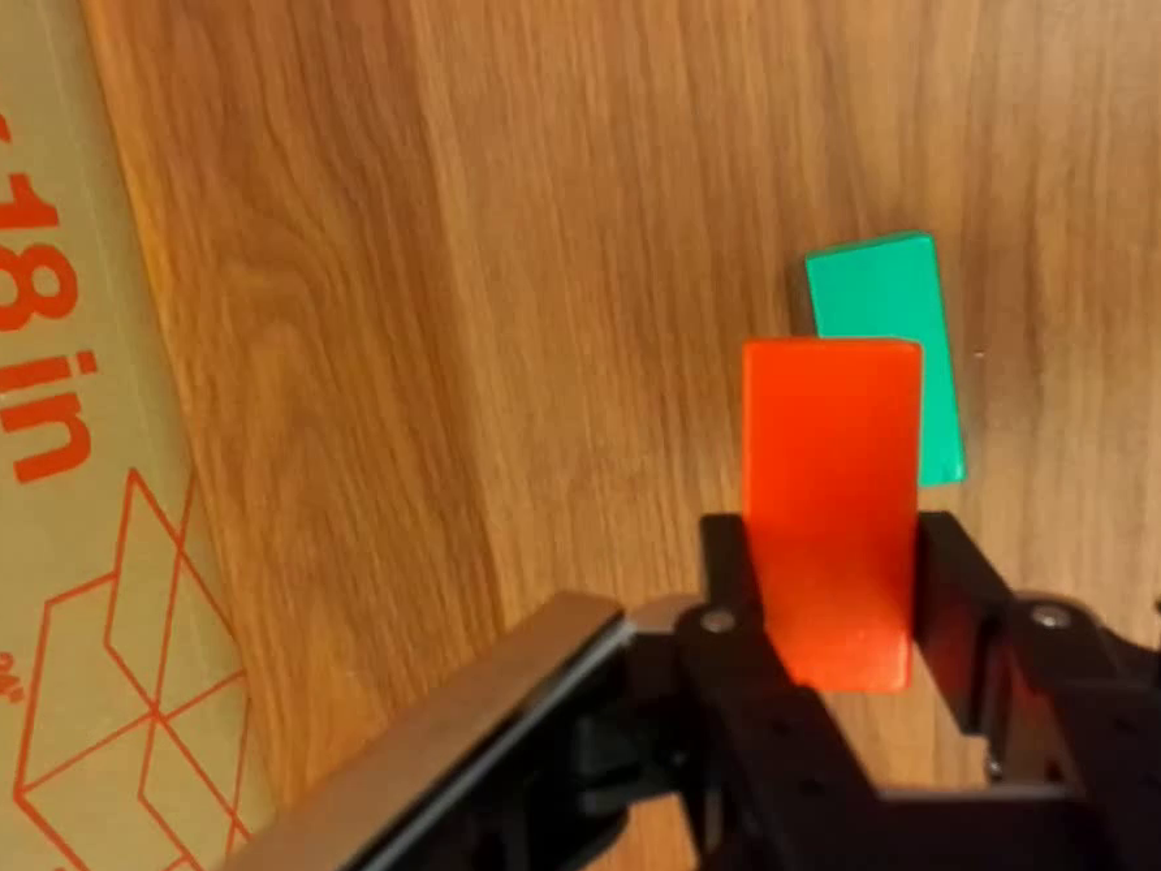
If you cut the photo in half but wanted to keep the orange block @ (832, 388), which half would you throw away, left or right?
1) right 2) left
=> 2) left
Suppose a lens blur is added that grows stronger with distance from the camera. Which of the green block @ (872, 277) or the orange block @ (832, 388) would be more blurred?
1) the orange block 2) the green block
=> 2) the green block
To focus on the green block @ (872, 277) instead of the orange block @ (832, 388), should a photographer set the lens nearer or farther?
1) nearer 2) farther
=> 2) farther
